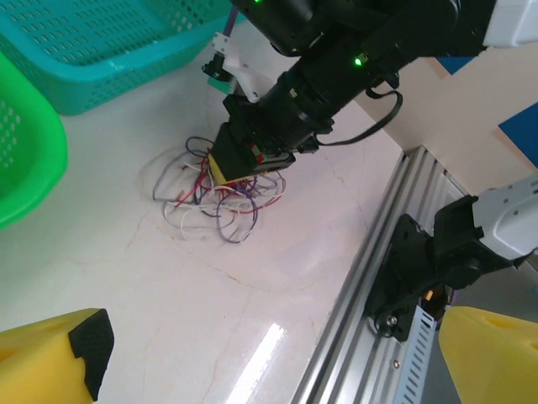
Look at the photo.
Q1. How far are the tips of the gripper jaws from the green basket near (25,161)?
A1. It measures 23.6 centimeters.

Q2. left or right of the jaws: the rail near (361,287)
A2. Pretty sure it's right.

Q3. What forward advance puts the fingertips level with the rail near (361,287)?
A3. Looks like 27.2 centimeters.

